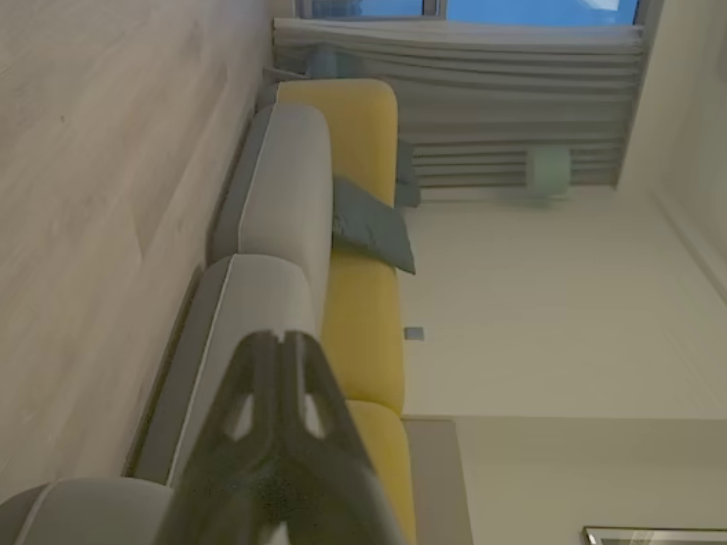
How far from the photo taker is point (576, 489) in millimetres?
2989

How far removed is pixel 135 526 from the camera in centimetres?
75.3

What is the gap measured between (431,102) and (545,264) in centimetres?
120.3

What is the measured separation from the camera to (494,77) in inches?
160.09

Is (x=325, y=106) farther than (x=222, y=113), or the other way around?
(x=325, y=106)

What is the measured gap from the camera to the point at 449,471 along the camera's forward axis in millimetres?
2621

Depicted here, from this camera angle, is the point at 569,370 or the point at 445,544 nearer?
the point at 445,544

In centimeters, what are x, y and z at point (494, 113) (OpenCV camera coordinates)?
(78.6, -97.2, 419.1)

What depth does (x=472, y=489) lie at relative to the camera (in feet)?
9.690

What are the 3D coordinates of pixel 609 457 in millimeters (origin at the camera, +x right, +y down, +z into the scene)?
(1064, 813, 3049)

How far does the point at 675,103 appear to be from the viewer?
13.565ft

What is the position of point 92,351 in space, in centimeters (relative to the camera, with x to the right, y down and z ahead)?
(-51.8, 15.2, 123.4)

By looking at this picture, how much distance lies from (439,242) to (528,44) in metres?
1.250

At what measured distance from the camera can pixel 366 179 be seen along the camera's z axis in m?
3.357

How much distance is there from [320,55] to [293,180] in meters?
1.594

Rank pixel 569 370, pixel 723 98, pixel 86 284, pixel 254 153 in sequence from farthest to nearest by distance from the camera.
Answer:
pixel 723 98 > pixel 569 370 > pixel 254 153 > pixel 86 284

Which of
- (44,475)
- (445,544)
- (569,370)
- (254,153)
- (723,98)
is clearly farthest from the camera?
(723,98)

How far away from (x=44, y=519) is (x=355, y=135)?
106.26 inches

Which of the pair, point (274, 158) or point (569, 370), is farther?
point (569, 370)

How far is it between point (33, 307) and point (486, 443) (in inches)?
92.31

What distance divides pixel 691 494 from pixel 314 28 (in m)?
3.063

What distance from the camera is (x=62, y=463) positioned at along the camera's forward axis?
109.1 centimetres

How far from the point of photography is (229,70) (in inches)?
103.54
